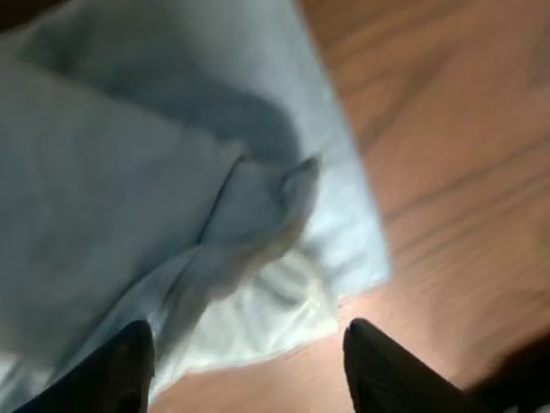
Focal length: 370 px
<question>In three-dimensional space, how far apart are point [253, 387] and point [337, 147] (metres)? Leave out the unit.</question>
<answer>0.138</answer>
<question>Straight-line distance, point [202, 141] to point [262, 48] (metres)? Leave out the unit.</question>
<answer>0.045</answer>
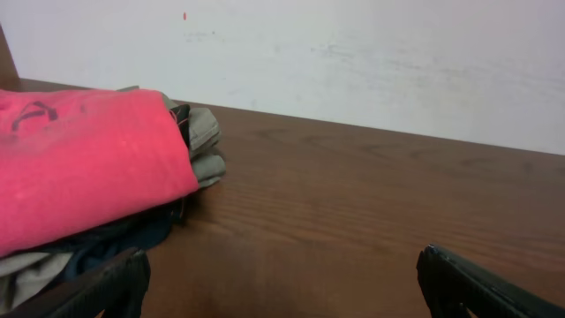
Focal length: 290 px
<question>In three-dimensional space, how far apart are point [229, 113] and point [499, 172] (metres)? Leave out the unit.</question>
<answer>0.523</answer>
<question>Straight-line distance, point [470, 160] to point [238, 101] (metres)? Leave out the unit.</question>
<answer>0.470</answer>
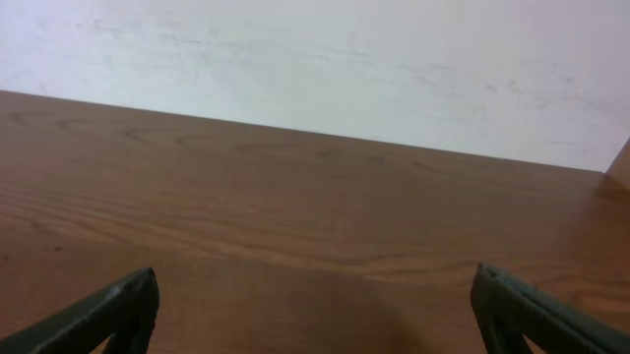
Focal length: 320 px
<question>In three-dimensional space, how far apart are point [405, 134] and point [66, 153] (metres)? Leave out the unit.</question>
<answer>0.538</answer>
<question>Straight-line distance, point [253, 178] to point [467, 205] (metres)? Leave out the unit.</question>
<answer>0.308</answer>
